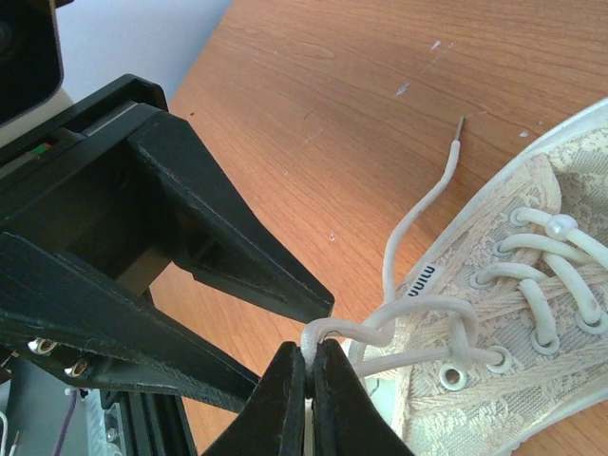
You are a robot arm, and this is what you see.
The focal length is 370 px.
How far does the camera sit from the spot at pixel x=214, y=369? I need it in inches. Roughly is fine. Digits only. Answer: 4
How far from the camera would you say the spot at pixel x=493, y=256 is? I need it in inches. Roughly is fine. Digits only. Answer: 6
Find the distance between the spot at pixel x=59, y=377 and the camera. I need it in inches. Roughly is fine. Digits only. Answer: 5
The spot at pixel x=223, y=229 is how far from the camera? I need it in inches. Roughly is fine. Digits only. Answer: 4
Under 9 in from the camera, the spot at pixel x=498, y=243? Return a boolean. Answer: true
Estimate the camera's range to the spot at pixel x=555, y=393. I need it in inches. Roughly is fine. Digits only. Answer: 5
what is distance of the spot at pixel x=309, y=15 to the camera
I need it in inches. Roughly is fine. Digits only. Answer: 16
